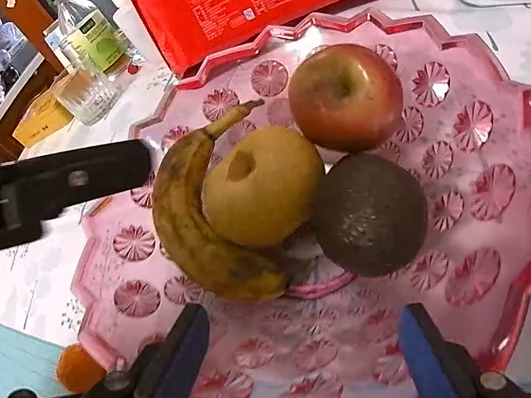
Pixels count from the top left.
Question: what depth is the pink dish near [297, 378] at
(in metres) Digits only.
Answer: 0.145

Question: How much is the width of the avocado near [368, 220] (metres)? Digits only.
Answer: 0.057

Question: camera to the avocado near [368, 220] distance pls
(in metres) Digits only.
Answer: 0.154

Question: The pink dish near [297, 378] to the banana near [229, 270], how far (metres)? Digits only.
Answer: 0.073

